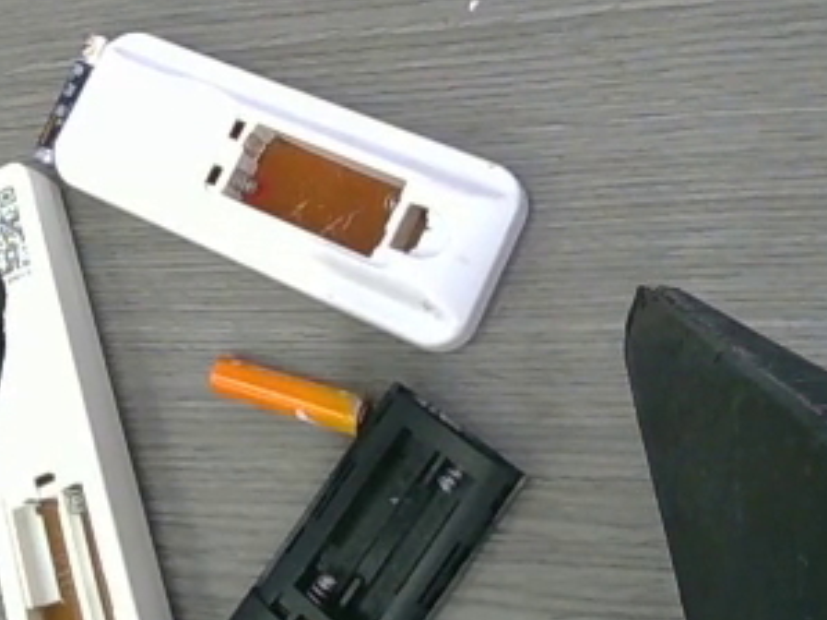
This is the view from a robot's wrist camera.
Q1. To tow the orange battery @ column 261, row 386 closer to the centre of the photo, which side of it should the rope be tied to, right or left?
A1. right

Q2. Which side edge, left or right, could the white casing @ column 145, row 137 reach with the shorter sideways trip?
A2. left

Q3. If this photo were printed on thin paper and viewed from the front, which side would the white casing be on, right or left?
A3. left

